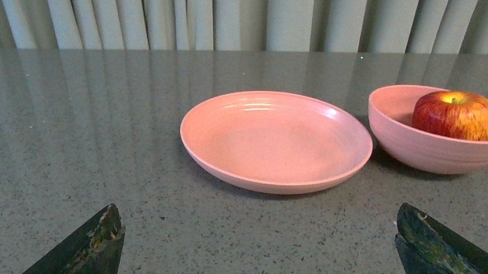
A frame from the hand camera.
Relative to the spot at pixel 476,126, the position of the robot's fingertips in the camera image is lower.
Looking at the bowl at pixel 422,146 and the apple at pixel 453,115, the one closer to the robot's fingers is the bowl.
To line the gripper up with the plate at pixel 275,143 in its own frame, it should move 49 mm to the right and 117 mm down.
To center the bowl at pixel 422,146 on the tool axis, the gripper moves 167 mm to the right and 81 mm down.
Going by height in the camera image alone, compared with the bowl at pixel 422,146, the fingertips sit lower.
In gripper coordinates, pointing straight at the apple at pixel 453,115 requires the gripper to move down.
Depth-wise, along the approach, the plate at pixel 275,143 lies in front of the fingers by 237 mm.
